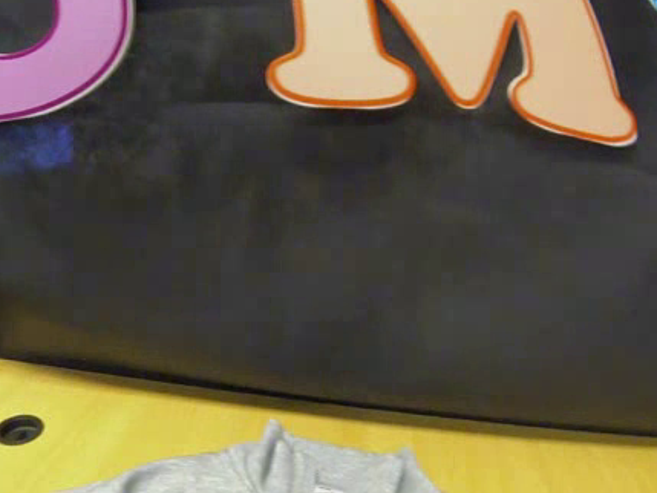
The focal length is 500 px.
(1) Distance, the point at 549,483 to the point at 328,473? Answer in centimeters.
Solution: About 24.0cm
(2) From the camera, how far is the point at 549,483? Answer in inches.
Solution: About 16.4in
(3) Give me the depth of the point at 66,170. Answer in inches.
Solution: About 16.4in
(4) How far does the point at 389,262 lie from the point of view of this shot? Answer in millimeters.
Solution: About 460mm
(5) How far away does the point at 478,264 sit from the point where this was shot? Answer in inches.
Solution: About 18.1in
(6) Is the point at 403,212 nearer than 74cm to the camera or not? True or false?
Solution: True
